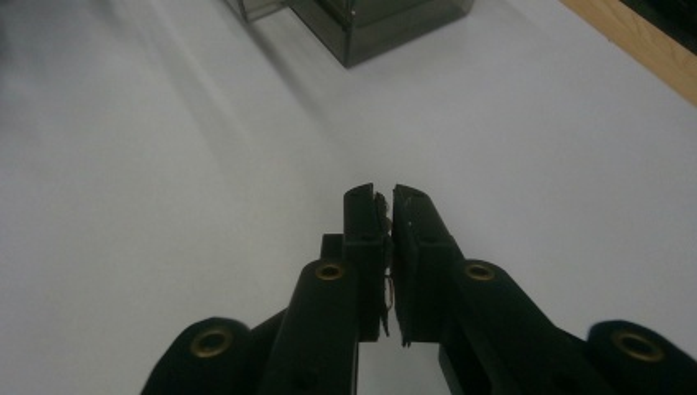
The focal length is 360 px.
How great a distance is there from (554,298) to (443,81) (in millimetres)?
173

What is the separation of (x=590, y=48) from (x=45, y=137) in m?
0.43

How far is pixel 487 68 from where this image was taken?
290 mm

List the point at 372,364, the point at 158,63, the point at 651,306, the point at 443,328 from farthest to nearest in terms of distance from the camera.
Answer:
1. the point at 158,63
2. the point at 651,306
3. the point at 372,364
4. the point at 443,328

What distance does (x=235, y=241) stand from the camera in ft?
0.68

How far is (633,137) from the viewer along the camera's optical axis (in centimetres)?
26.9

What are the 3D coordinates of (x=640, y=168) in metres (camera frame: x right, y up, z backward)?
(0.211, 0.020, -0.255)

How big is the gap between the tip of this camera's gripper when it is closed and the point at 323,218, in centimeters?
10.9

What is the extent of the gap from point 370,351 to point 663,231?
209 mm

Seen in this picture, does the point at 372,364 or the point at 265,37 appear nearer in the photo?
the point at 372,364

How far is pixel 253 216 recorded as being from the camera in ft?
0.71

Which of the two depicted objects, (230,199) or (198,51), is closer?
(230,199)

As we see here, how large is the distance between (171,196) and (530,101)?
268 mm

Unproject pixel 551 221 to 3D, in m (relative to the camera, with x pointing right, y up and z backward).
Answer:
(0.132, -0.016, -0.230)

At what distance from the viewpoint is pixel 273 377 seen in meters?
0.05

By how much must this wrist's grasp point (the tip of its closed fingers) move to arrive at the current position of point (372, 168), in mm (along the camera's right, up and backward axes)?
(7, 25, -125)

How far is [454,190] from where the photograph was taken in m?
0.23

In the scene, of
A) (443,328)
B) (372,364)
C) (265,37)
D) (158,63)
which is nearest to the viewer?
(443,328)

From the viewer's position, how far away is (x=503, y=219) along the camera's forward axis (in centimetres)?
22.8

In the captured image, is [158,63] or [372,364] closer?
[372,364]

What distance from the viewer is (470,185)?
0.24 m

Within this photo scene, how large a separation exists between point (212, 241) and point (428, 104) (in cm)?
17.9

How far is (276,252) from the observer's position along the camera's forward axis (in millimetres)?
207

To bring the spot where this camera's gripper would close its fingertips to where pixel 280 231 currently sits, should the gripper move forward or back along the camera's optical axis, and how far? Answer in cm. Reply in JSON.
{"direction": "forward", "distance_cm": 10.0}

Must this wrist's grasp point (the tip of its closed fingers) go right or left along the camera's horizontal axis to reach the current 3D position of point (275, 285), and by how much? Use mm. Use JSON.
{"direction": "left", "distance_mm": 49}

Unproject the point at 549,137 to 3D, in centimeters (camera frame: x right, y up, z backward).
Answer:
(14.9, 4.4, -26.2)

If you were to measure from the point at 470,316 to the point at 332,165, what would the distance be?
0.600 ft
